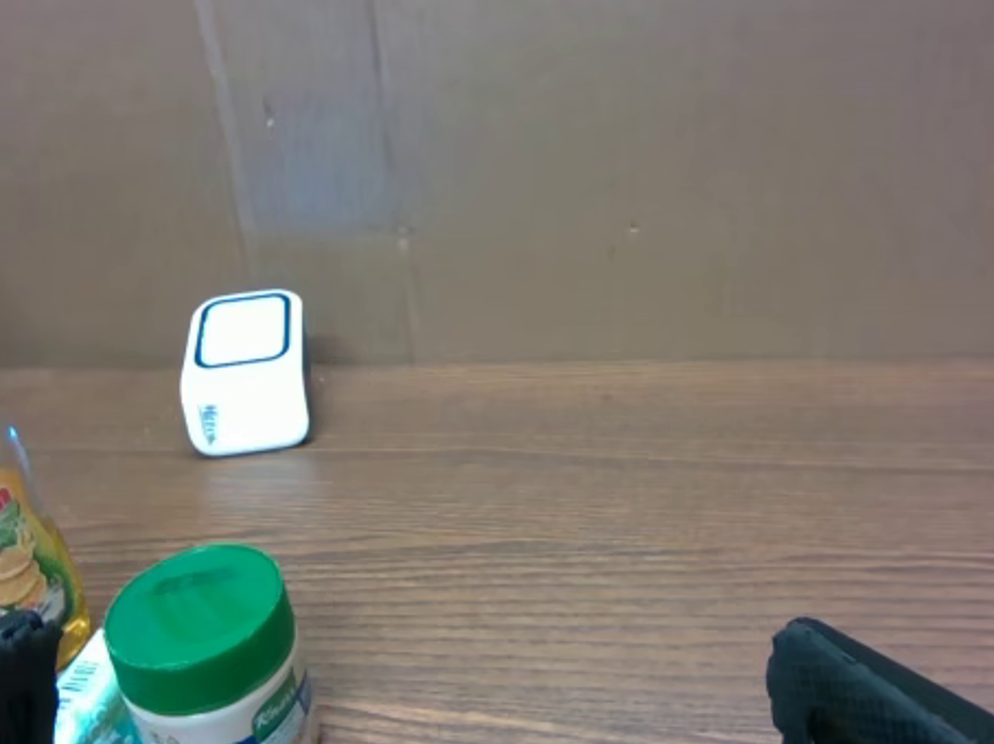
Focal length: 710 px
Query: A laser rangefinder at the camera fires one pulse that strikes both the white scanner and the jar. Does the reflection off the white scanner come back earlier?
Result: no
Query: To get the white scanner centred in the shot as soon as possible, should the camera turn right or left?
Result: left
Query: If the white scanner were put where the jar is and the jar where the white scanner is, would the jar be moving toward the camera?
Result: no
